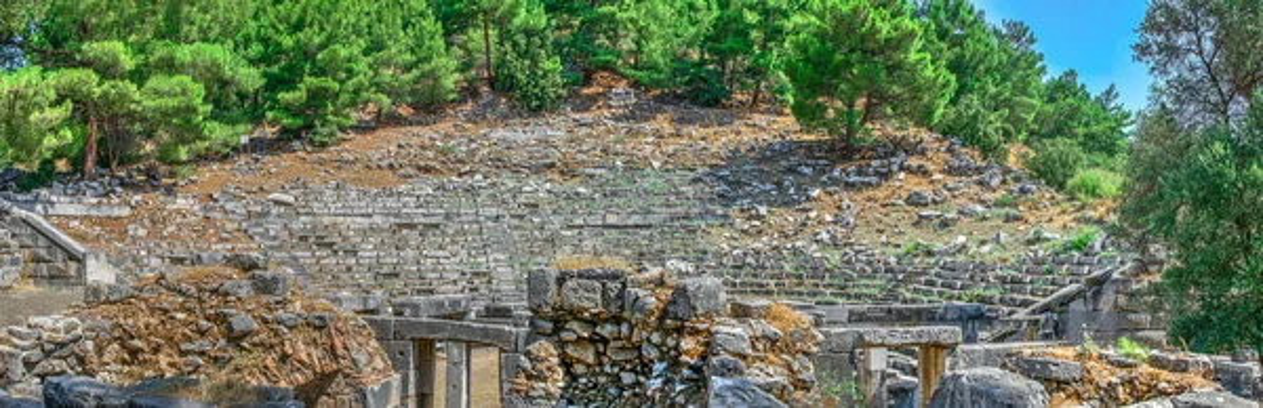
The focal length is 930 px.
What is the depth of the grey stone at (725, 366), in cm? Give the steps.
Edges: (709, 365), (746, 368)
Actual size ≈ 26.4 cm
Size in pixels = √((746 − 709)² + (368 − 365)²) = 37 px
Distance = focal length × actual size / size in pixels = 930 × 26.4 / 37 = 663.6 cm
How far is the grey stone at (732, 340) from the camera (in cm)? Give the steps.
Edges: (712, 343), (751, 343)
Actual size ≈ 28.8 cm
Size in pixels = 751 − 712 = 39 px
Distance = focal length × actual size / size in pixels = 930 × 28.8 / 39 = 686.8 cm
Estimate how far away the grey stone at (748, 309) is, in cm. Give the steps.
Edges: (730, 305), (771, 305)
Actual size ≈ 33.6 cm
Size in pixels = 771 − 730 = 41 px
Distance = focal length × actual size / size in pixels = 930 × 33.6 / 41 = 762.1 cm
